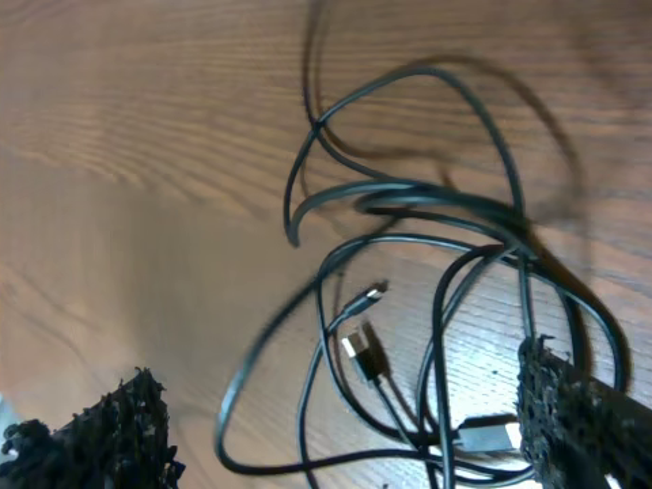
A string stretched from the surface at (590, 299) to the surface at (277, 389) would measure 23 cm.
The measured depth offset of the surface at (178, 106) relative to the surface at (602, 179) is 20 cm.
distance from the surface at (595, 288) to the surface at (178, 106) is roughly 36 cm
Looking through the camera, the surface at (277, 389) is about 34 cm away.
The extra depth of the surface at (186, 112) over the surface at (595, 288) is 19 cm.
